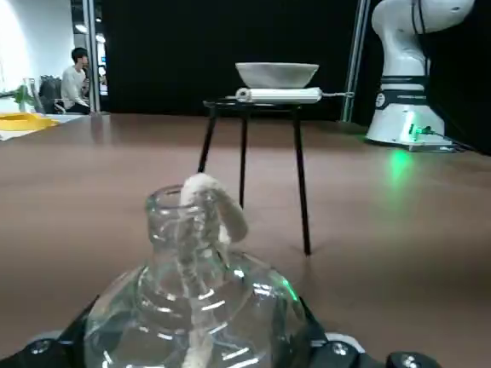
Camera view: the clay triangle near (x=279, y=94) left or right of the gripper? Right
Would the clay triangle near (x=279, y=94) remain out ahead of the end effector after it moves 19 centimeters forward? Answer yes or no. No
